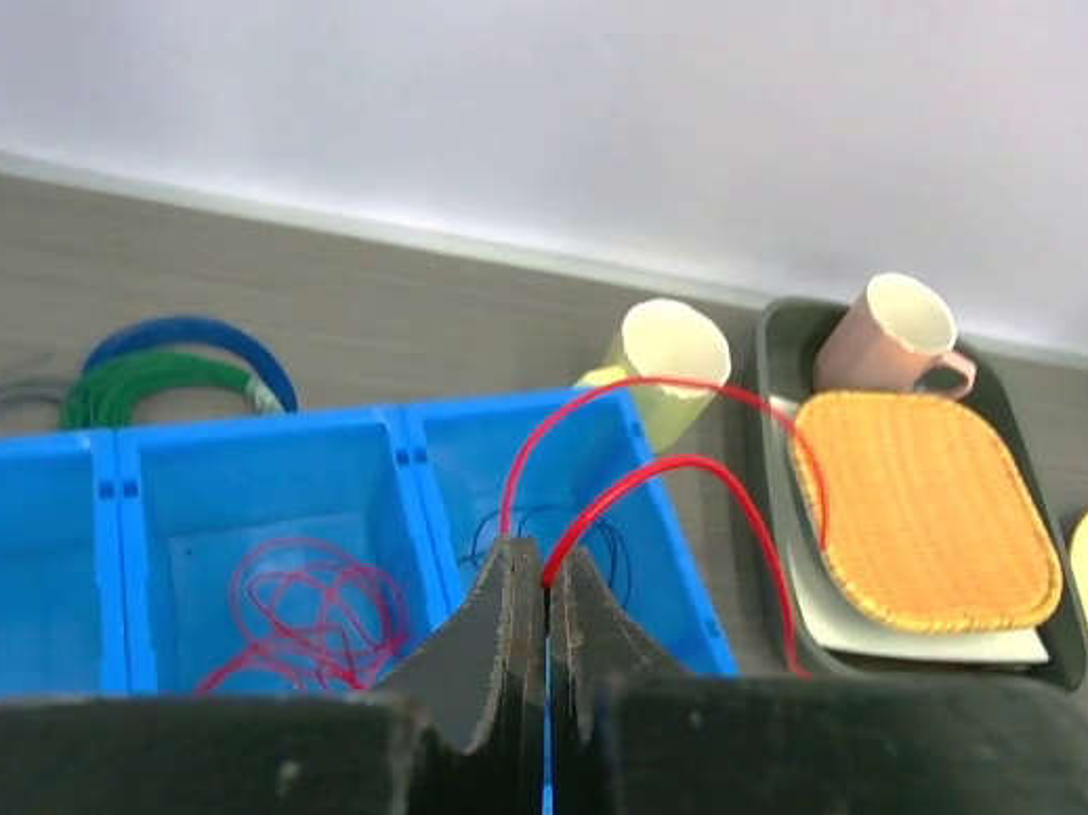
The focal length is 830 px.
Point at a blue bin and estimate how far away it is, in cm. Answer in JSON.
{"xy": [217, 494], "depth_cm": 49.1}
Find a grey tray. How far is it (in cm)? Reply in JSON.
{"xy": [792, 328], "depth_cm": 72.5}
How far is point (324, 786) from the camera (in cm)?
3.2
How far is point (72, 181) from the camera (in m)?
0.653
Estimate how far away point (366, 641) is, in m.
0.517
